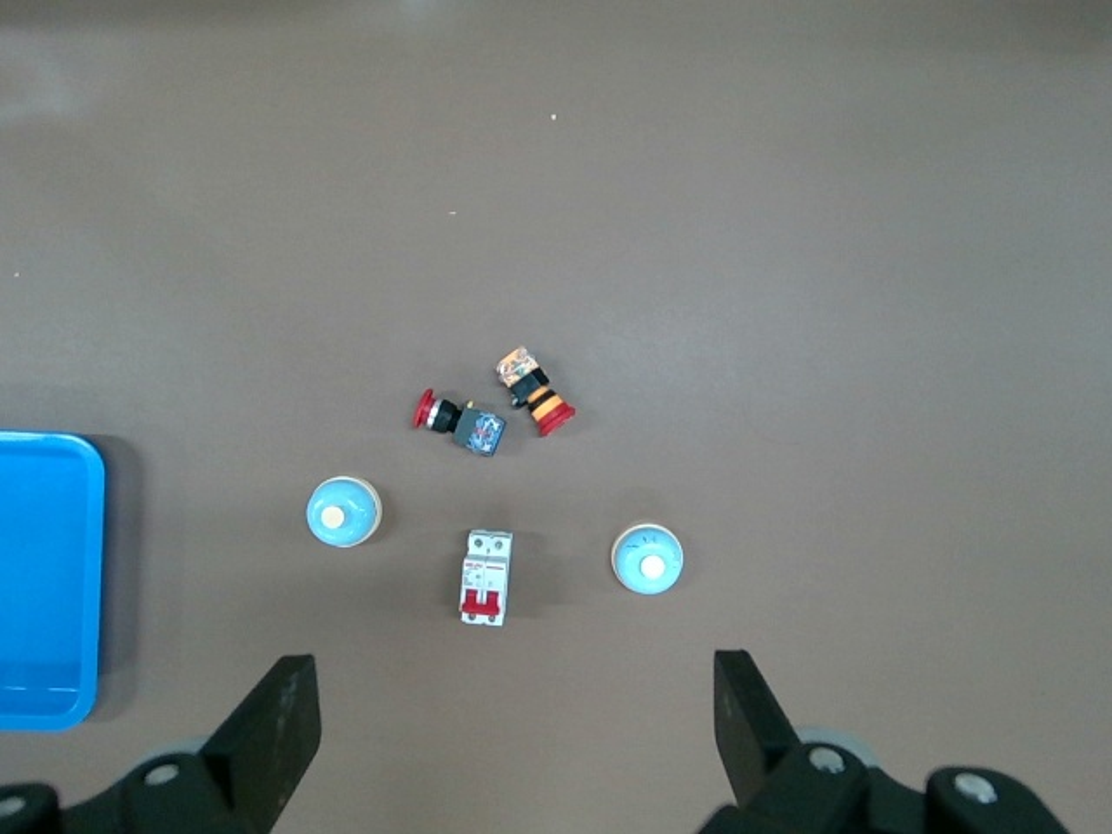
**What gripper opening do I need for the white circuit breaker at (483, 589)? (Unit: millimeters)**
39mm.

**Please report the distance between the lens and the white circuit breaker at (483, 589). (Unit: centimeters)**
55.3cm.

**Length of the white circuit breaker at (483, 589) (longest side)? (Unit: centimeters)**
7.8cm.

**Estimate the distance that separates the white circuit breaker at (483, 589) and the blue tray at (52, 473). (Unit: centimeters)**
41.6cm.

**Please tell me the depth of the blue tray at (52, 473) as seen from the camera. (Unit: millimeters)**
610mm.

